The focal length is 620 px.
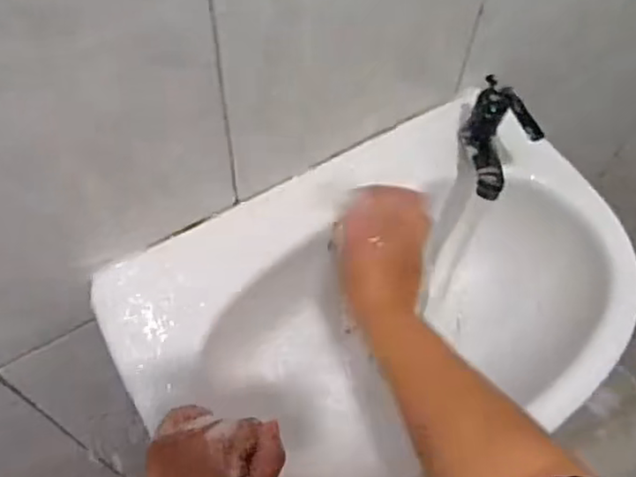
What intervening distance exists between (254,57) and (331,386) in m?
0.32

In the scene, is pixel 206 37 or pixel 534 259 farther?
pixel 534 259

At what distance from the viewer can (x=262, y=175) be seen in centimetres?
53.7

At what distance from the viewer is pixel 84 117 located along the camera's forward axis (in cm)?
39.7

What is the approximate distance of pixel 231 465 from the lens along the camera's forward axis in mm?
405

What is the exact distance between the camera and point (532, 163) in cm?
58.0

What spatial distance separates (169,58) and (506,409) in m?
0.31

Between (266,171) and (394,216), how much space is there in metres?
0.12

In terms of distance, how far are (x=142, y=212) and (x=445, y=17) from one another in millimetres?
299

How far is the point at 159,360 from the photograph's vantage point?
0.48 meters

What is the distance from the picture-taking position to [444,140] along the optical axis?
59.5 cm

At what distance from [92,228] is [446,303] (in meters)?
0.35

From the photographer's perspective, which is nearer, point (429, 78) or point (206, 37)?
point (206, 37)

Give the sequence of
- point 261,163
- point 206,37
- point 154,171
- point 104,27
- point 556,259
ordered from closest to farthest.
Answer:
point 104,27
point 206,37
point 154,171
point 261,163
point 556,259

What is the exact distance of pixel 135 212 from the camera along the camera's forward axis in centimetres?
49.7

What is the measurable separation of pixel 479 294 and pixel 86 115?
40.0 cm

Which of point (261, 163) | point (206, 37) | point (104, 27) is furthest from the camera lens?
point (261, 163)

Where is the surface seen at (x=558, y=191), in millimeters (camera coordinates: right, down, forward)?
(222, -43, 571)

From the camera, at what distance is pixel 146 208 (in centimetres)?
50.0

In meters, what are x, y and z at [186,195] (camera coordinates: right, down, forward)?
(-0.108, -0.035, 0.510)

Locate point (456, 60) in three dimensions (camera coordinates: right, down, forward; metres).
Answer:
(0.128, -0.165, 0.577)

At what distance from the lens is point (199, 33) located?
388mm

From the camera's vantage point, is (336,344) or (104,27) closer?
(104,27)
